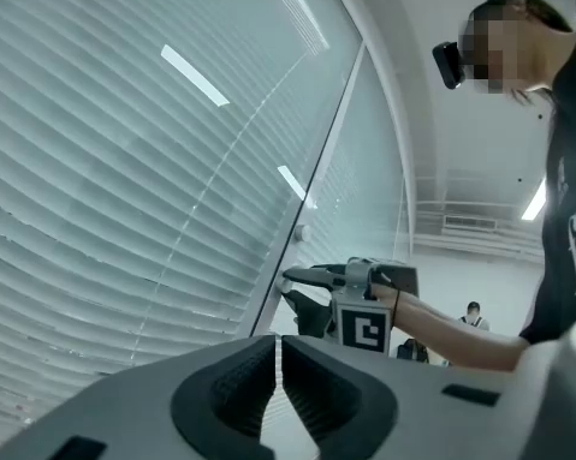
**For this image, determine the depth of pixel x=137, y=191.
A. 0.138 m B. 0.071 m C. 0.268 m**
A

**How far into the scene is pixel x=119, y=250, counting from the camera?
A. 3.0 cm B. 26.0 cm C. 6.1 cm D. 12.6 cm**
D

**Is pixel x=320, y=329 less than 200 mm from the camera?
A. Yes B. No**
B

